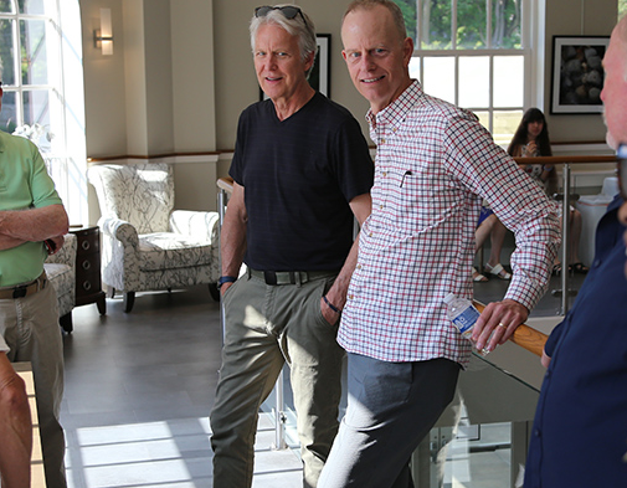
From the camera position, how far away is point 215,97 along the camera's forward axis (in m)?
8.81

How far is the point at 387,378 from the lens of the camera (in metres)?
2.19

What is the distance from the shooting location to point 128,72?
28.1 ft

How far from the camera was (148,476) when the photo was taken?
4.02m

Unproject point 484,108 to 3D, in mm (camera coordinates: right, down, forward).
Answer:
(1704, -1346, 9682)

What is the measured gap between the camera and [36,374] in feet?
10.1

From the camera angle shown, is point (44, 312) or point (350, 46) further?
point (44, 312)

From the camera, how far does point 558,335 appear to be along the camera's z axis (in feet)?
4.99

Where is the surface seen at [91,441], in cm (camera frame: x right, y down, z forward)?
(-102, 91, 448)

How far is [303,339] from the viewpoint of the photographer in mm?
2766

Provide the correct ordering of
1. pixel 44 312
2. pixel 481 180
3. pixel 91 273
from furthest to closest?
pixel 91 273, pixel 44 312, pixel 481 180

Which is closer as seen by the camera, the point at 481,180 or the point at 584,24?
the point at 481,180

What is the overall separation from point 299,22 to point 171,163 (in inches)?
234

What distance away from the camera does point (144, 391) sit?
5.28 m

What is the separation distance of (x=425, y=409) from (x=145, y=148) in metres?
6.54

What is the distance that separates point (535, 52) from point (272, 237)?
7418mm

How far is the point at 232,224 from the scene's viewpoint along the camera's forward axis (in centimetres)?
309

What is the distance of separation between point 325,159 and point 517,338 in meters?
0.90

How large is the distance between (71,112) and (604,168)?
16.1 feet

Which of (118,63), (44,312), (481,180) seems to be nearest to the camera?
(481,180)

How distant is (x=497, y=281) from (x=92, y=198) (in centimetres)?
351

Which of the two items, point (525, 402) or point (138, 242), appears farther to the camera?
point (138, 242)

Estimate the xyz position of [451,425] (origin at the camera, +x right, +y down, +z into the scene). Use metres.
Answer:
(0.36, 0.48, 2.57)
